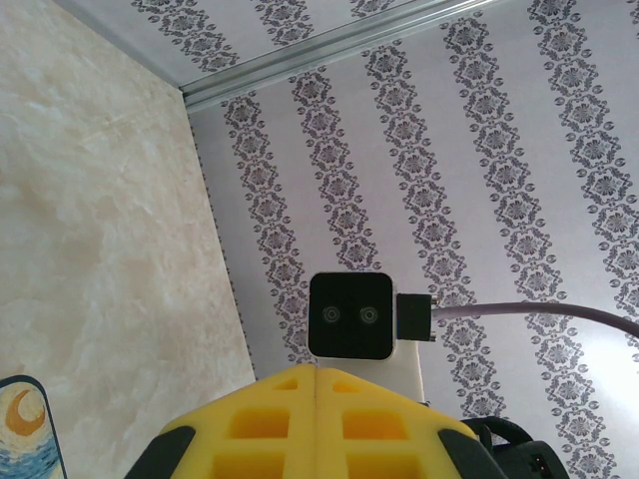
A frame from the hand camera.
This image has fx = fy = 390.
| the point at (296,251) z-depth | 27.6 in |
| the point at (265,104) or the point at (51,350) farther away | the point at (265,104) |
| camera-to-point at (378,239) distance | 26.6 in |
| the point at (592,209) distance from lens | 24.2 in |
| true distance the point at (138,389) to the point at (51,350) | 4.0 in |
